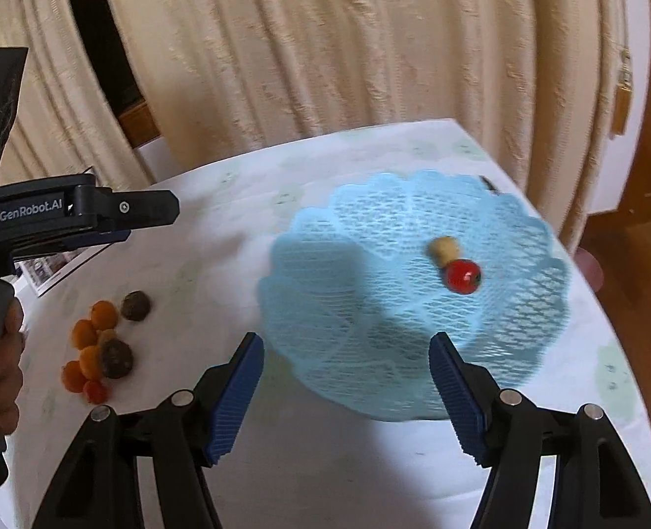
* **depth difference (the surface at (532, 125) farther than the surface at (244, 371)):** 480 mm
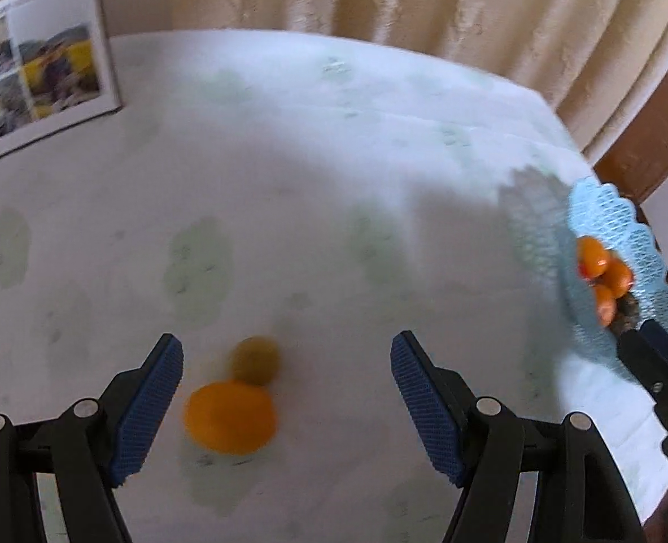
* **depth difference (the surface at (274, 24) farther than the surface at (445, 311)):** 218 mm
